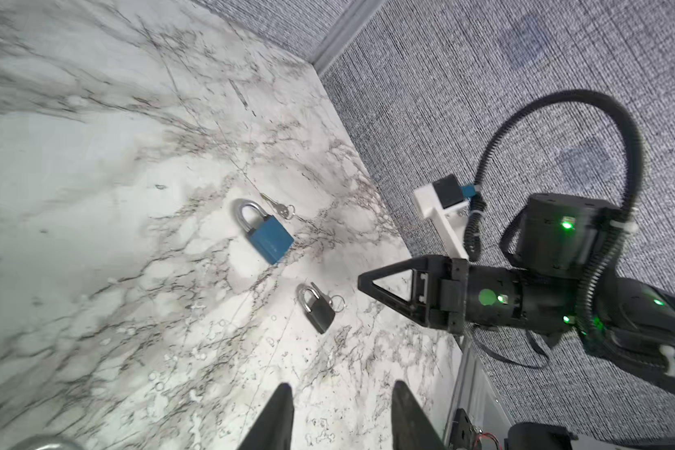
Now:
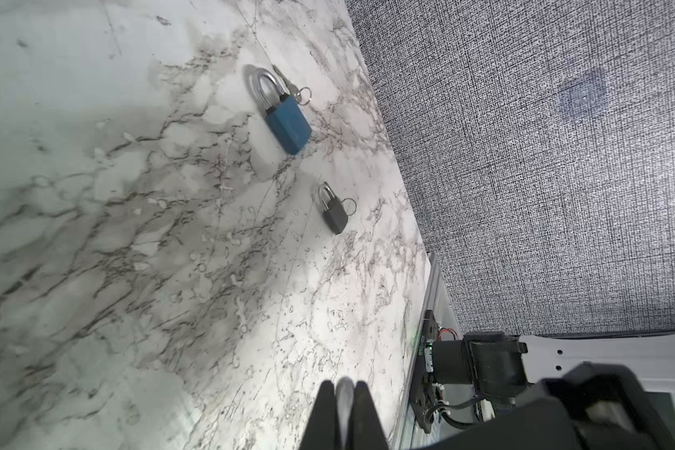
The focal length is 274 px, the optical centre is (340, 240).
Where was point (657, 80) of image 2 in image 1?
[663, 139]
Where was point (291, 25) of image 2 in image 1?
[283, 158]
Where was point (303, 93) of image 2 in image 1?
[289, 209]
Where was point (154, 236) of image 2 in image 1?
[117, 361]
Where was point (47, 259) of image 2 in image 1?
[15, 394]
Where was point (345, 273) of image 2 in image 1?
[333, 374]
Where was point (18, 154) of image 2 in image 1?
[18, 311]
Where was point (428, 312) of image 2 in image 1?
[459, 412]
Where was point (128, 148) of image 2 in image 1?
[110, 289]
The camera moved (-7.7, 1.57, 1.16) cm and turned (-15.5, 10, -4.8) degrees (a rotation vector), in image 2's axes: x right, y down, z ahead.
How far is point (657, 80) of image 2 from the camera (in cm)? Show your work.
In image 1: (663, 139)
Lens distortion: small, but non-square pixels can throw off triangulation
Depth ~ 45.6 cm
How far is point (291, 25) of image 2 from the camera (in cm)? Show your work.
In image 1: (283, 158)
Lens distortion: small, but non-square pixels can throw off triangulation
Depth ~ 32.7 cm
